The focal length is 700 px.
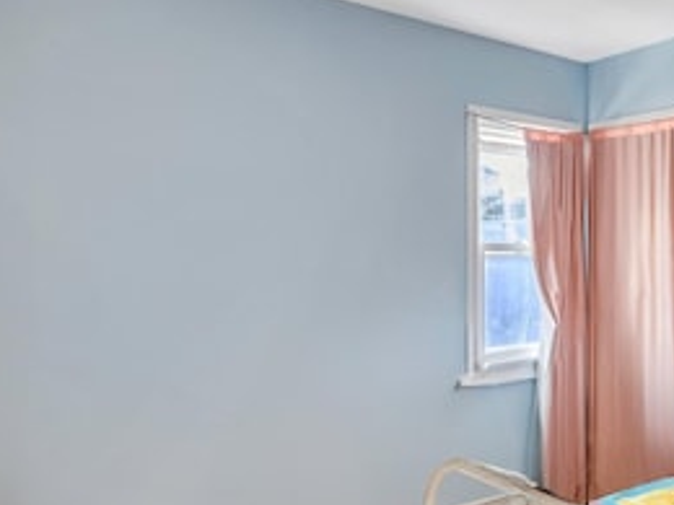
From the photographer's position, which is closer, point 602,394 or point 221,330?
point 221,330

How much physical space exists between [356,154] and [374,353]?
2.84 ft

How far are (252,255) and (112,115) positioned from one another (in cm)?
68

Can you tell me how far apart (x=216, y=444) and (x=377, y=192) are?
1.20 meters

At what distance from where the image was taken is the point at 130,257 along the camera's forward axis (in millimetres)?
2637

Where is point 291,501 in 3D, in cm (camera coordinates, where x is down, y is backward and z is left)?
(100, -291, 15)

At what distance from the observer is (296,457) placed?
2920 millimetres

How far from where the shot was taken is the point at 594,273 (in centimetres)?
349

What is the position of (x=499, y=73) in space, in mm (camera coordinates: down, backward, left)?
(-889, -3387, -820)

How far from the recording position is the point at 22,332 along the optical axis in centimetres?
248

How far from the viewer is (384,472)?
3103 mm

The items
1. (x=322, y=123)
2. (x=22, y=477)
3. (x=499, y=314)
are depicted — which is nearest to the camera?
(x=22, y=477)

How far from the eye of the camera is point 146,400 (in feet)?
8.75

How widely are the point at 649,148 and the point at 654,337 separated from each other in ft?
3.05

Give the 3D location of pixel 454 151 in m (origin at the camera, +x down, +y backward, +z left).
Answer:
(-0.48, -3.26, -0.58)

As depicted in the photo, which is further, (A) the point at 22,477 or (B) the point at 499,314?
(B) the point at 499,314

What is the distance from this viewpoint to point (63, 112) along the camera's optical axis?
2532 millimetres

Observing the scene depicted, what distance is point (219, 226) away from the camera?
2.77 metres

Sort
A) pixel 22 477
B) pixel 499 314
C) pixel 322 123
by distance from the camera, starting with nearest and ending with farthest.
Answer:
1. pixel 22 477
2. pixel 322 123
3. pixel 499 314

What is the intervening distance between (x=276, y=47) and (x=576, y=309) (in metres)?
1.94

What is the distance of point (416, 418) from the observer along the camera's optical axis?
3.18 m

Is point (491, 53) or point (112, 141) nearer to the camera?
point (112, 141)

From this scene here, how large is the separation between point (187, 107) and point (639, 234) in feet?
6.97
